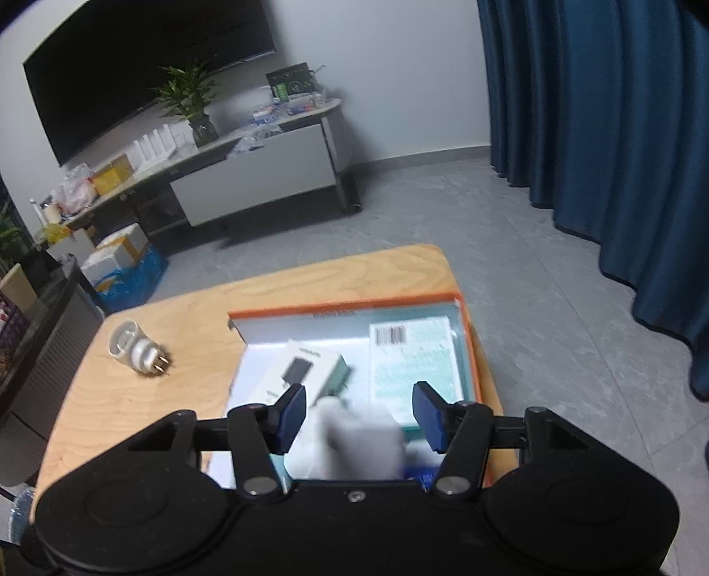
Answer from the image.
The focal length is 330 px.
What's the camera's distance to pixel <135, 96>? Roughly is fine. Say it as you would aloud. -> One hundred three centimetres
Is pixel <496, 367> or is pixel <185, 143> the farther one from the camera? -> Pixel <185, 143>
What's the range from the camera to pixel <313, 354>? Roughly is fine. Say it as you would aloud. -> Twenty-eight centimetres
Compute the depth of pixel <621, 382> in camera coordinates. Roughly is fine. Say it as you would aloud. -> Fifty-seven centimetres
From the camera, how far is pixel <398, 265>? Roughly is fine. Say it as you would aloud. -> Forty centimetres
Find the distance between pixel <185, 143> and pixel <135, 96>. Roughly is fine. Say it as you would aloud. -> Thirty-eight centimetres
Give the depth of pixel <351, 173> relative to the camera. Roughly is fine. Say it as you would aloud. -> One hundred fifty-five centimetres
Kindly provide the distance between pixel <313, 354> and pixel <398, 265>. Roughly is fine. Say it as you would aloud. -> Seventeen centimetres
